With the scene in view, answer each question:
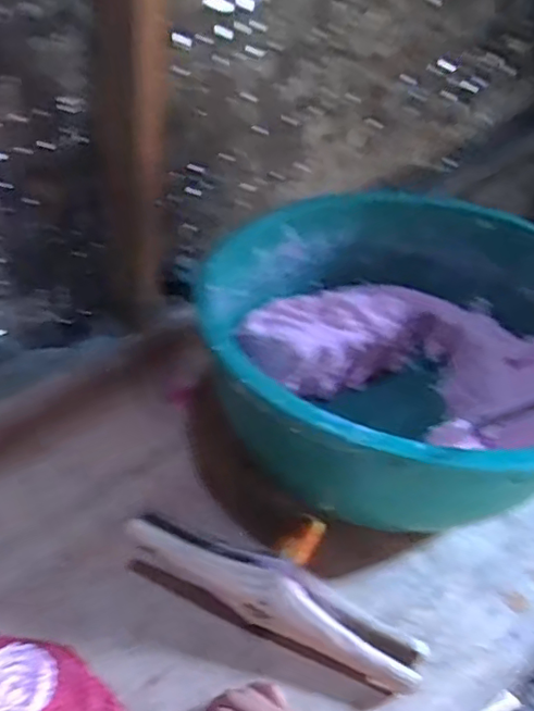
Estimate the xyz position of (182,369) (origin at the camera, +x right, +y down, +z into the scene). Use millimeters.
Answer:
(-119, 24, 872)

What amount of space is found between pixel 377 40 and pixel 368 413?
738 mm

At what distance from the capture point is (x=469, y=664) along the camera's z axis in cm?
57.0

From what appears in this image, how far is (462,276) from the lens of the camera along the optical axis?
89.3 centimetres

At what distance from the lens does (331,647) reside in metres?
0.533

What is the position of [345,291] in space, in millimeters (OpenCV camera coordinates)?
(94, -70, 857)

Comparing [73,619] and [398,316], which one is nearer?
[73,619]

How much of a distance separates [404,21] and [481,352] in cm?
73.4

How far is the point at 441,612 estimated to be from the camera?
61.4cm

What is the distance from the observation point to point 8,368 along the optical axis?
0.975 m

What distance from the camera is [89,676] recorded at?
518 mm

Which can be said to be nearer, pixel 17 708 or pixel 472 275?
pixel 17 708

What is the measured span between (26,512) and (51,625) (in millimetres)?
127

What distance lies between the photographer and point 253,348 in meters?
0.802

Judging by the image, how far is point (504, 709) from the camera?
3.700 ft

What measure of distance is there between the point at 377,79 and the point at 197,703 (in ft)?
3.874

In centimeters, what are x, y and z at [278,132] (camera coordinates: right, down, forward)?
(1.0, -36.7, 121.0)

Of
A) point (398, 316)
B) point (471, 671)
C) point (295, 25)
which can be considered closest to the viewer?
point (471, 671)

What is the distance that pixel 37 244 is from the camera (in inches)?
37.20

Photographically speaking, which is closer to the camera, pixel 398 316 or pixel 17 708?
pixel 17 708

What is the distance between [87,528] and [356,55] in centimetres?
97.7

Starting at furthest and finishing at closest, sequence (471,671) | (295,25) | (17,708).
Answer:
(295,25)
(471,671)
(17,708)

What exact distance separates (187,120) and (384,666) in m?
0.831
